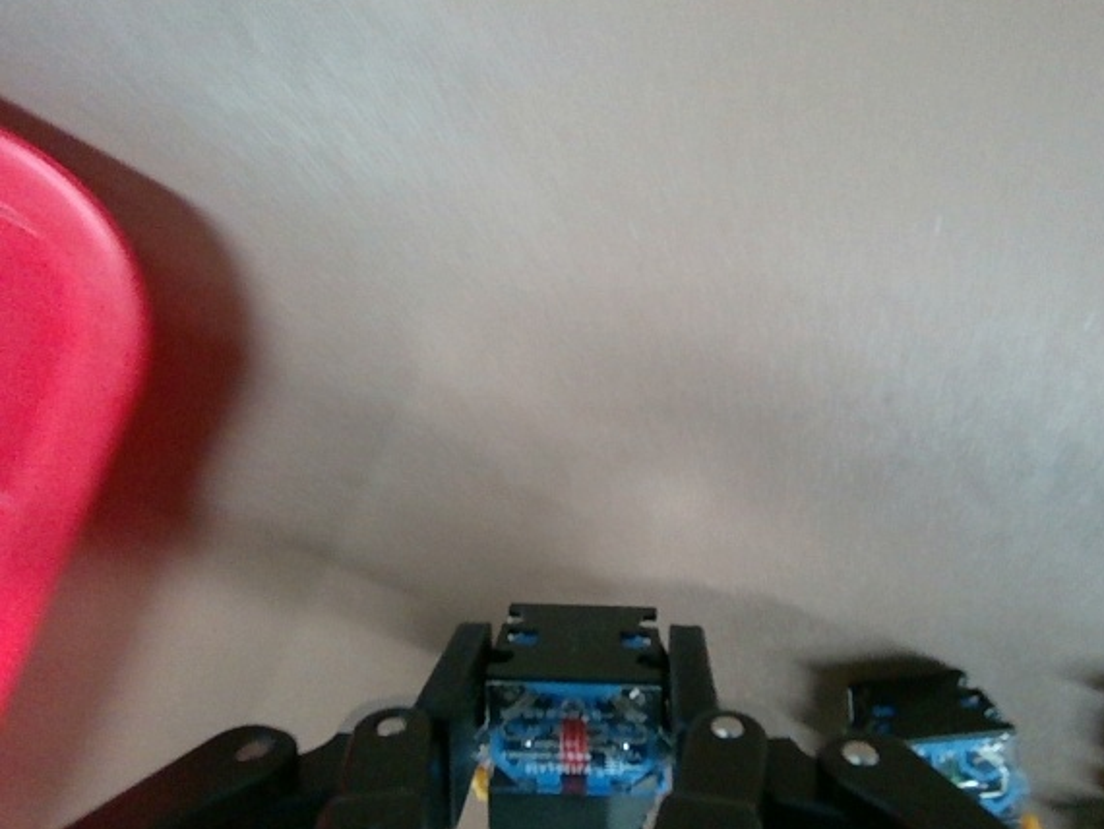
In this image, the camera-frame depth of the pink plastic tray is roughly 0.151 m.
